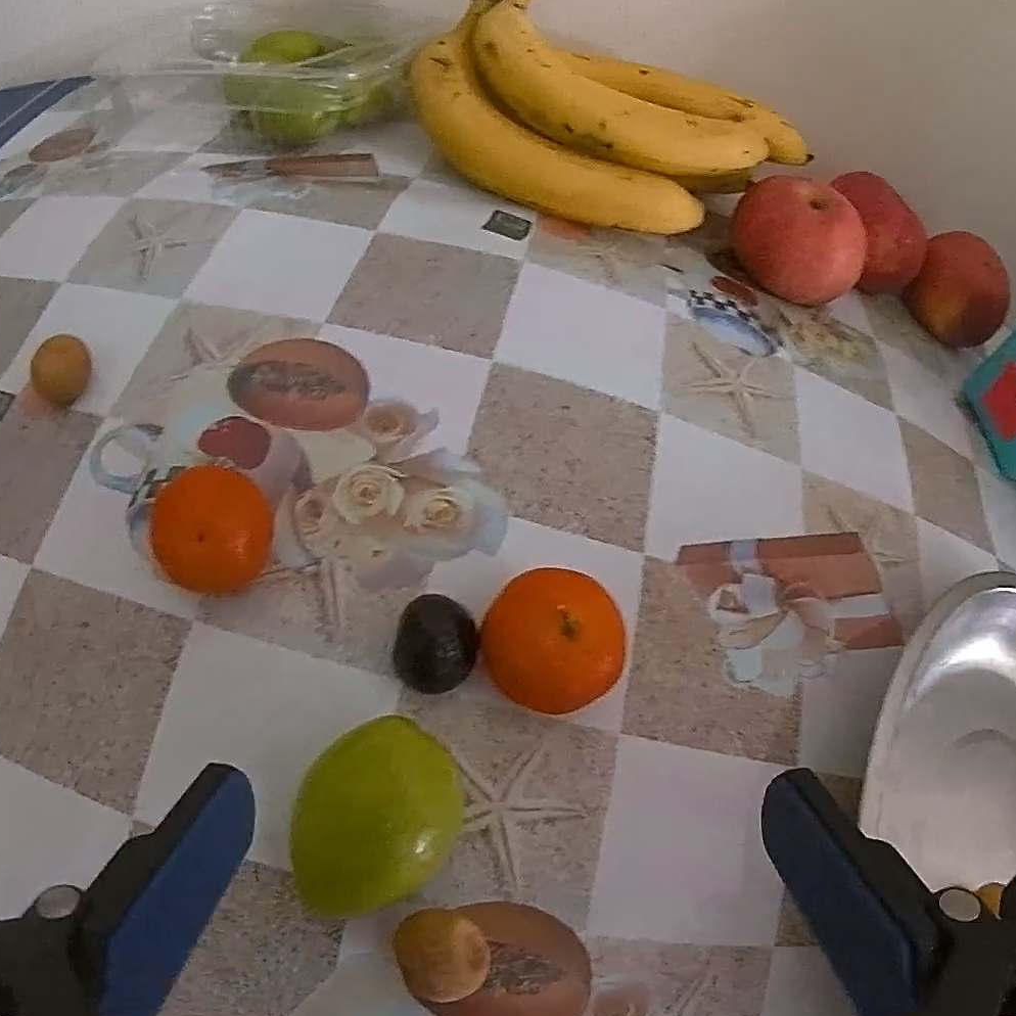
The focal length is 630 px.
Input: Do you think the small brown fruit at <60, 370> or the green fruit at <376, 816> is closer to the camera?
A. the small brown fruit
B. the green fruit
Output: B.
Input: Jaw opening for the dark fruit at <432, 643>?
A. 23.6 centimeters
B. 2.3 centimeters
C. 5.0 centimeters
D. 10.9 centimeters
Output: B.
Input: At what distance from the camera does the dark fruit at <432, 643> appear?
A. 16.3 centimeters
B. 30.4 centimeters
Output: A.
